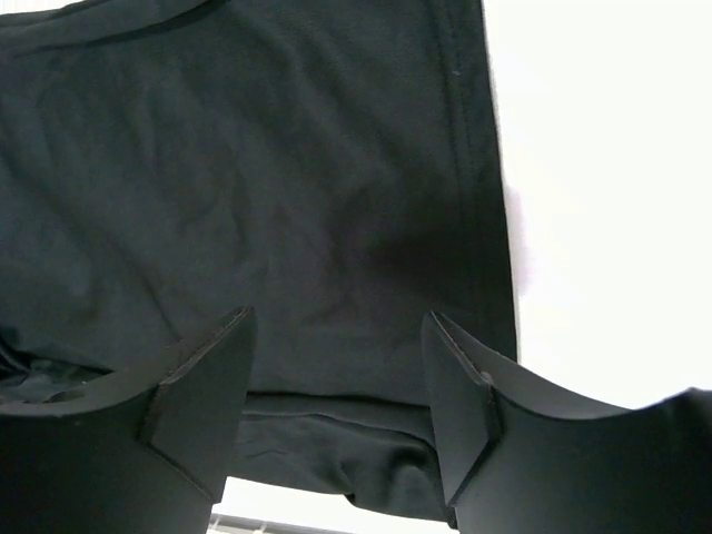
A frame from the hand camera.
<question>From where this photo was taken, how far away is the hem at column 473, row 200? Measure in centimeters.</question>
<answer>roughly 18.1 centimeters</answer>
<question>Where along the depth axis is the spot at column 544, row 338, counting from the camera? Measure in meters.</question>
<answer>roughly 0.206 meters</answer>
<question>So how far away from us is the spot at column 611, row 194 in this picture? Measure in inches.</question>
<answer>roughly 6.5 inches</answer>
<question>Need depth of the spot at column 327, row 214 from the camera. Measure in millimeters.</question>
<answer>roughly 204 millimeters</answer>
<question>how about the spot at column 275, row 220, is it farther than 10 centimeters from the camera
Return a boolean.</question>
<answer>true</answer>
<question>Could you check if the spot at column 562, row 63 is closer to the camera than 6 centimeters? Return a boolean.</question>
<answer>false</answer>
